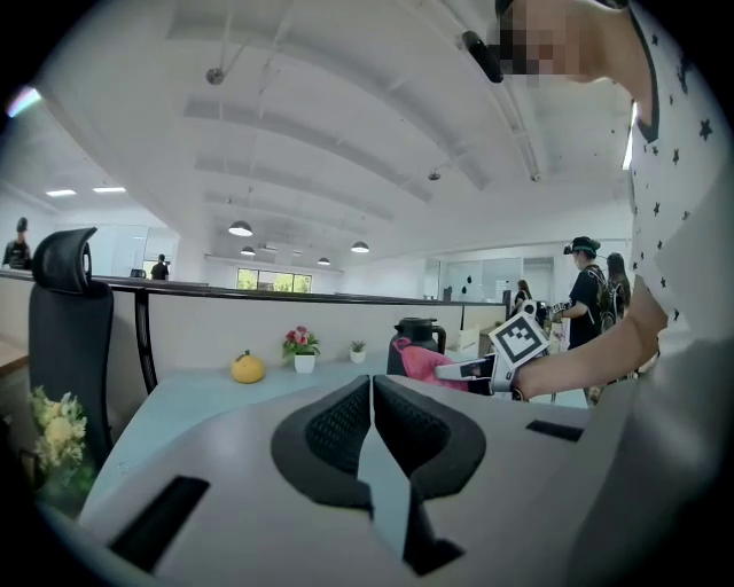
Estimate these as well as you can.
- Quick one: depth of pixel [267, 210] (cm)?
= 419
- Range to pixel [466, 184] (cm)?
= 318
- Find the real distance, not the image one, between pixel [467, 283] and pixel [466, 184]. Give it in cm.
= 302
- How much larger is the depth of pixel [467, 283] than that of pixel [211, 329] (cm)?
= 464
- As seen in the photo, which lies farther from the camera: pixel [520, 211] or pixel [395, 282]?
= pixel [395, 282]
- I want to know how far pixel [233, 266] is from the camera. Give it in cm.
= 500
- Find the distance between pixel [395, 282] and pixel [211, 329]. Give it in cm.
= 504
